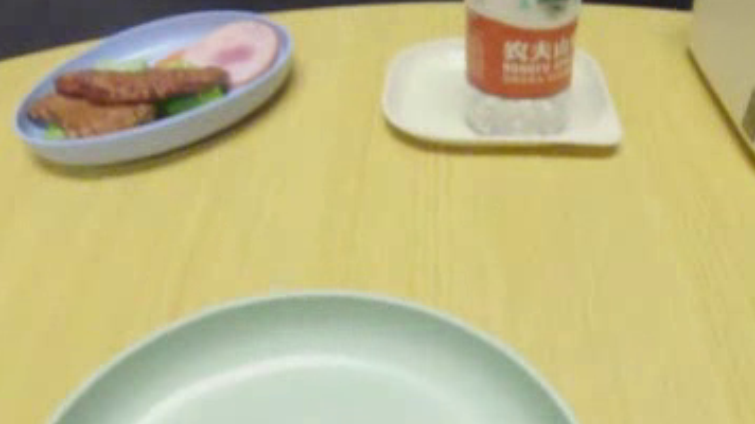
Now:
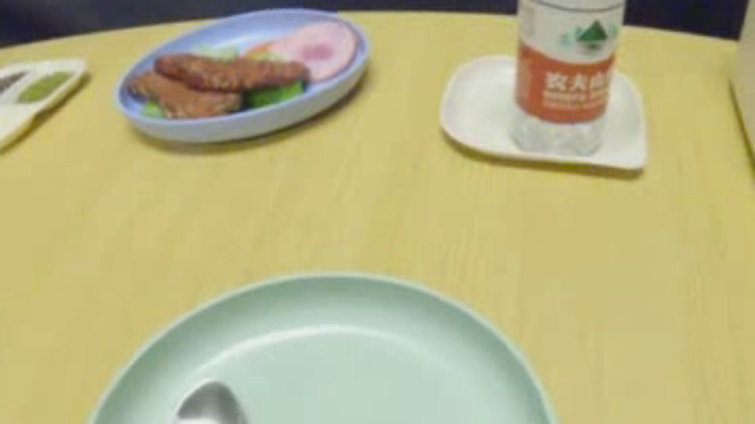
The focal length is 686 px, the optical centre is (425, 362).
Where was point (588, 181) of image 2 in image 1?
[560, 162]
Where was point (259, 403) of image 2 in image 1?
out of view
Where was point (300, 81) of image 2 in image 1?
[218, 85]
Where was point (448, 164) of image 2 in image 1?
[398, 159]
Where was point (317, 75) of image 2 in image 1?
[237, 77]
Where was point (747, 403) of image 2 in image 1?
out of view
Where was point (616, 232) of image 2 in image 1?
[601, 216]
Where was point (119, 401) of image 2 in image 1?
out of view
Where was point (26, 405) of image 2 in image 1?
out of view
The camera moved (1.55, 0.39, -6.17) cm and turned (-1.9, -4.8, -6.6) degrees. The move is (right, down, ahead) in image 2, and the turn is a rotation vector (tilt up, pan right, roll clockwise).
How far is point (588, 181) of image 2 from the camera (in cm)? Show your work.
In image 1: (560, 162)
Lens distortion: too large to triangulate
Depth ~ 41.5 cm
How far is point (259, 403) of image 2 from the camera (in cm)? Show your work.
In image 1: out of view, so can't triangulate
Depth ~ 31.1 cm
